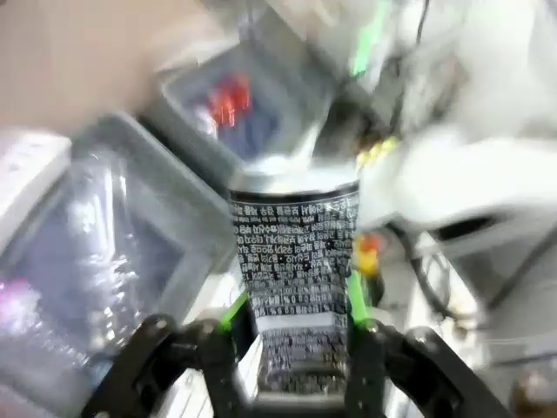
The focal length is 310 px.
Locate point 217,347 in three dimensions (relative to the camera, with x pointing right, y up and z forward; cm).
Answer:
(-2.3, -4.2, 10.1)

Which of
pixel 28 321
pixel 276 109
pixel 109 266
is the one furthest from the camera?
pixel 276 109

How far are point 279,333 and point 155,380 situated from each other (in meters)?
0.056

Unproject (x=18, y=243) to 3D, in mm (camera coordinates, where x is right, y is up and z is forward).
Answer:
(-297, -20, 261)

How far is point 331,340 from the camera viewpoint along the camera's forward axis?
0.129 meters

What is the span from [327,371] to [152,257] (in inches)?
11.97

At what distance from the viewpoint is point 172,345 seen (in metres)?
0.102

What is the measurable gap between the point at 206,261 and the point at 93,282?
0.144 metres

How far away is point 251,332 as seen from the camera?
0.431 ft

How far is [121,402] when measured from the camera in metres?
0.072

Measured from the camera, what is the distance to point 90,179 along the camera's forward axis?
0.340m

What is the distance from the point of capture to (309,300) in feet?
0.401

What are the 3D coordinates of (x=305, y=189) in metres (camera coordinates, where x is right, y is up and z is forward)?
(0.007, 0.012, 0.105)

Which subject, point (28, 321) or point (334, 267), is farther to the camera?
point (28, 321)

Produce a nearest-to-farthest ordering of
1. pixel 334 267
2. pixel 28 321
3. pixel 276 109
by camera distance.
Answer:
pixel 334 267
pixel 28 321
pixel 276 109

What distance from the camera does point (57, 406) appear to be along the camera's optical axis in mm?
225

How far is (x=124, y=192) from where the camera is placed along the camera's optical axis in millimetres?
361

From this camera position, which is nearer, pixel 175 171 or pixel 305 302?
pixel 305 302

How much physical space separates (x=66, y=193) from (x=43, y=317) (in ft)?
0.491

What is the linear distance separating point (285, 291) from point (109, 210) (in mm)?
319

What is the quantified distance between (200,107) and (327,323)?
45.7 cm

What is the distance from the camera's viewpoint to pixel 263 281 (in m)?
0.120

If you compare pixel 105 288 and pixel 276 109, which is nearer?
pixel 105 288
